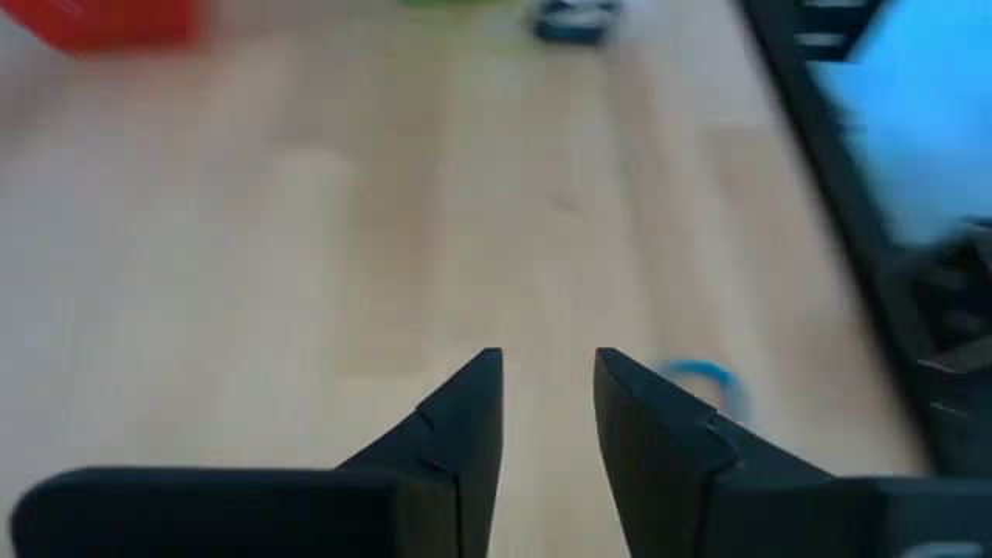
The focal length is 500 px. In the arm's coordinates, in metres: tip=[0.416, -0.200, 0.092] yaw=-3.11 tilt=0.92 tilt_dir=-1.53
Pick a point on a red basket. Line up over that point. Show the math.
Red basket: at (84, 25)
Where the gripper would land: (530, 470)
Gap right in the image ≈ -0.260 m
Gap up in the image ≈ 0.248 m
Image right, in the arm's axes = (cos(yaw), sin(yaw)) = (cos(-3.11), sin(-3.11)) = (-1.000, -0.032)
Image up, in the arm's axes = (-sin(yaw), cos(yaw)) = (0.032, -1.000)
Move = gap right × image right + gap up × image up = -0.260 × (-1.000, -0.032) + 0.248 × (0.032, -1.000) = (0.268, -0.240) m
Target = tip + move = (0.416, -0.200) + (0.268, -0.240) = (0.684, -0.440) m
Length of the move = √(0.268² + (-0.240)²) = 0.360 m
Lined up before the move (within 0.02 m)? 0.360 ≥ 0.02, so no
